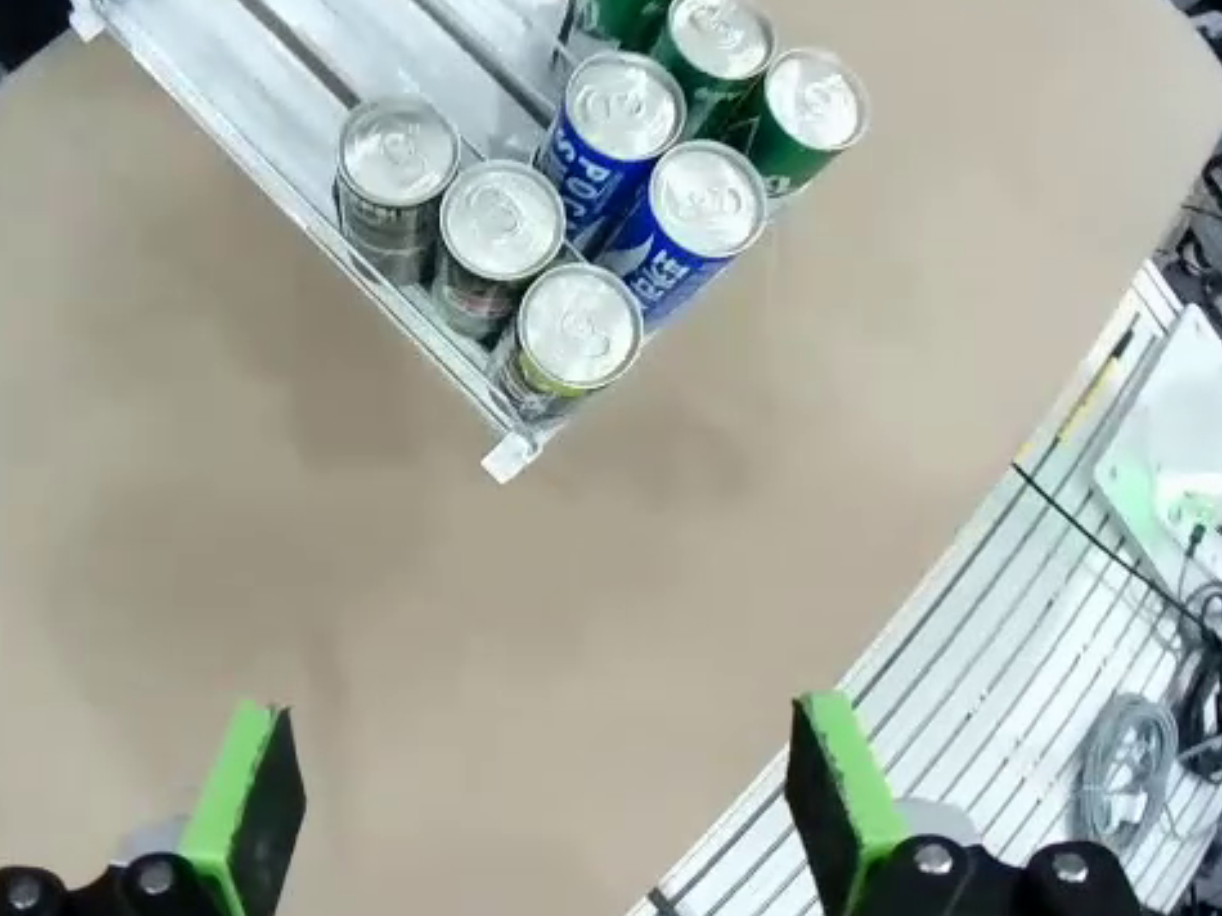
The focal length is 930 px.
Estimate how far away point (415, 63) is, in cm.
50.2
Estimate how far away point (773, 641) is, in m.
0.502
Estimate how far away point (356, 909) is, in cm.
43.9
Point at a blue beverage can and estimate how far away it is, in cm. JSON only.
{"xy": [621, 119], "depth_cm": 37.2}
